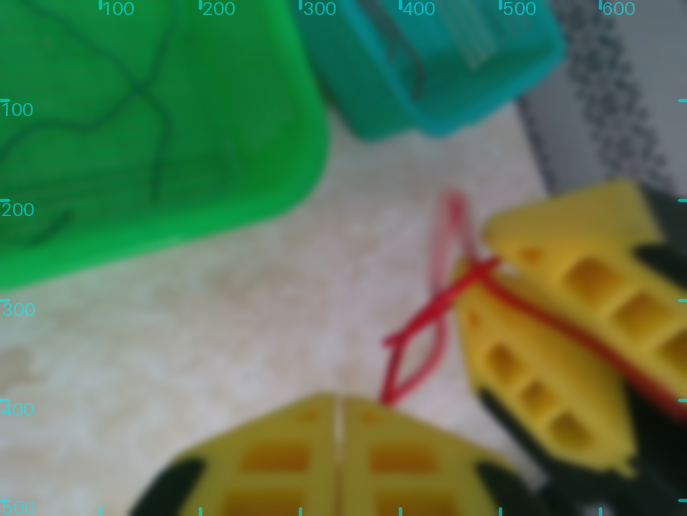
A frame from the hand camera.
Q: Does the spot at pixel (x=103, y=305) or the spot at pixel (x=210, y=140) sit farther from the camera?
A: the spot at pixel (x=210, y=140)
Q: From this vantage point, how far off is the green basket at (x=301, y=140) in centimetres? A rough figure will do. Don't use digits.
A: twenty-nine centimetres
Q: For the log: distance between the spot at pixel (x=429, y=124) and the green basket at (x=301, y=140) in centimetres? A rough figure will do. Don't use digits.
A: eleven centimetres
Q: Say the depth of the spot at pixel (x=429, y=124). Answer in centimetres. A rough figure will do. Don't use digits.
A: thirty-three centimetres
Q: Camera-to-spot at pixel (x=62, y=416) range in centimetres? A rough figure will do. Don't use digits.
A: twenty-seven centimetres
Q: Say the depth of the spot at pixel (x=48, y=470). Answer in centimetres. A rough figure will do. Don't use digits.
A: twenty-six centimetres
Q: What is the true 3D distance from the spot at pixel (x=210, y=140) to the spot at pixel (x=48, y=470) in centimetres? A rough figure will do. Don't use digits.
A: twenty-six centimetres
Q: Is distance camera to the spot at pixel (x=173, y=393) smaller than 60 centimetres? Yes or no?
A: yes
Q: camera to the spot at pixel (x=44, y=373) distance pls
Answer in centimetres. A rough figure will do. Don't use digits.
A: twenty-seven centimetres
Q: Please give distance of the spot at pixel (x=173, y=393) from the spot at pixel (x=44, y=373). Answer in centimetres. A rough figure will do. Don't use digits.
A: eight centimetres
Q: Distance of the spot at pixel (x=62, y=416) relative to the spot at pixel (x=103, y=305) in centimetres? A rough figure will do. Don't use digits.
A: eight centimetres
